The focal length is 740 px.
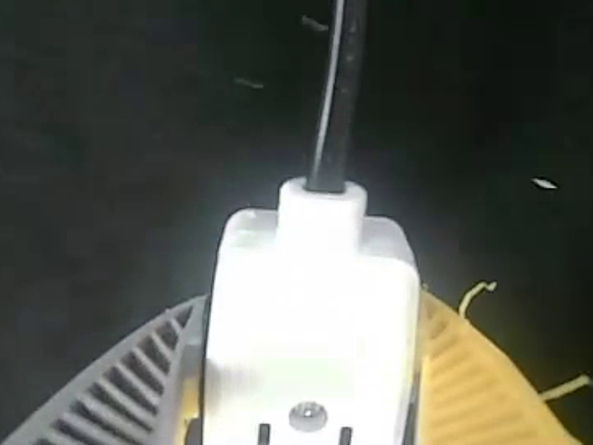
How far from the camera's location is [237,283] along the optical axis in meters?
0.11

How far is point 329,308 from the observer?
11.4 cm

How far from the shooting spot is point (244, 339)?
0.375 ft

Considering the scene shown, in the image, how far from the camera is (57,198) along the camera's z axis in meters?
0.16

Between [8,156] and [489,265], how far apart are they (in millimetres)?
103

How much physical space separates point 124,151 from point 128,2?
0.096 feet

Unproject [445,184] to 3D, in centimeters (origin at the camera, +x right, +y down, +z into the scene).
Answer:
(3.1, -0.8, 15.4)

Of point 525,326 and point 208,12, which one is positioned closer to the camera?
point 208,12

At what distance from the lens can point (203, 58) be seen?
0.481 ft

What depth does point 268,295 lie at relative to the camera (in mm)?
113

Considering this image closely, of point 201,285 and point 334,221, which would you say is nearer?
point 334,221

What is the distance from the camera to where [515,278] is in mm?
160

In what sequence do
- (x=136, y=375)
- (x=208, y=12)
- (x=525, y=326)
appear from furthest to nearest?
(x=525, y=326) → (x=208, y=12) → (x=136, y=375)

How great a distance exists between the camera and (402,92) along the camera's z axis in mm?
148

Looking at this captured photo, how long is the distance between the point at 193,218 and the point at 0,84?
46 millimetres

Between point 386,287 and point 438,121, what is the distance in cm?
4.9

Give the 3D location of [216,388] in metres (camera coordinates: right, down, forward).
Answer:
(-0.012, 0.026, 0.116)
